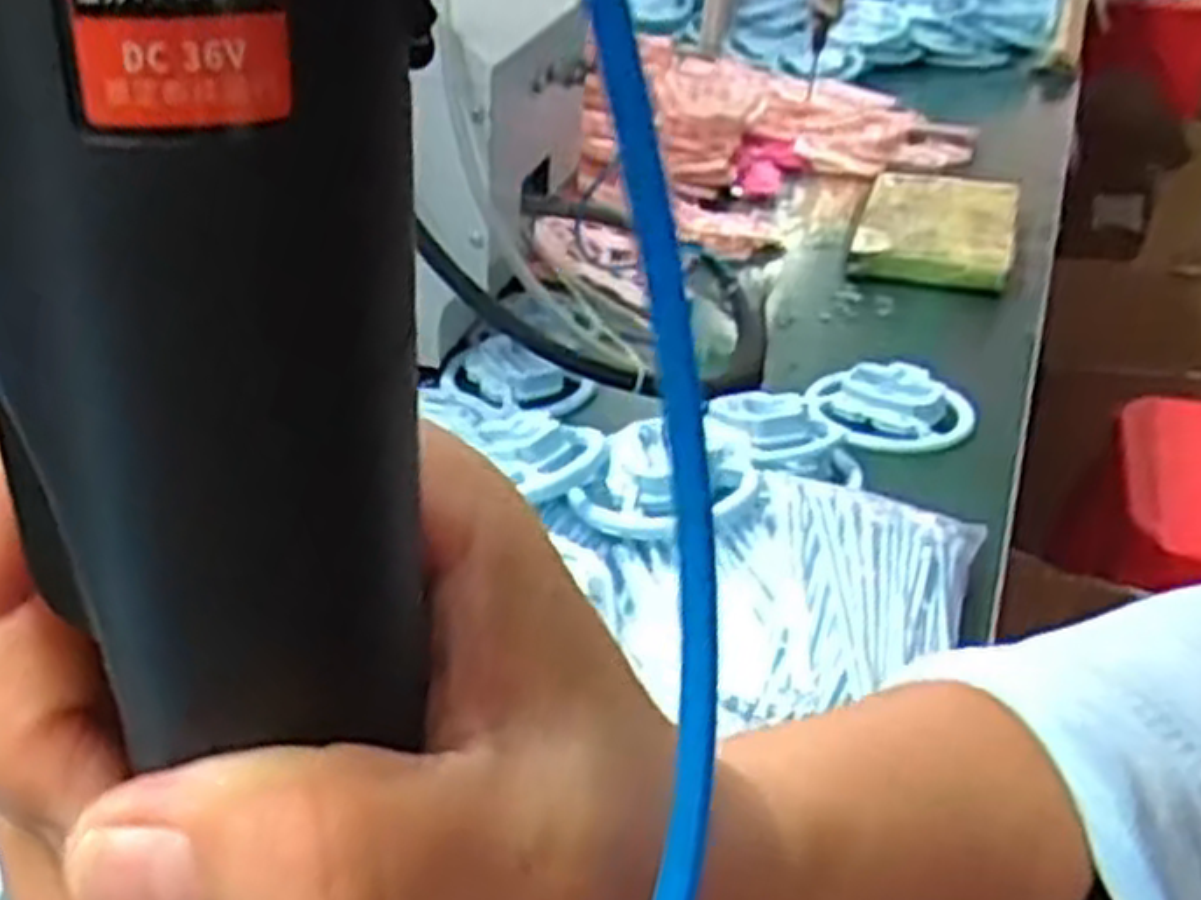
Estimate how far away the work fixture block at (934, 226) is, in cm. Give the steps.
Opposite edges: (855, 230), (1016, 248)
True span ≈ 13.5 cm
Apparent span = √((1016 − 855)² + (248 − 230)²) = 162 px
Focal length ≈ 1250 px
Depth = focal length × true span / apparent span = 1250 × 13.5 / 162 = 104.2 cm
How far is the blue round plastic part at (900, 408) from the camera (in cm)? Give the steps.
Opposite edges: (808, 407), (974, 407)
True span ≈ 10.8 cm
Apparent span = 974 − 808 = 166 px
Depth = focal length × true span / apparent span = 1250 × 10.8 / 166 = 81.3 cm
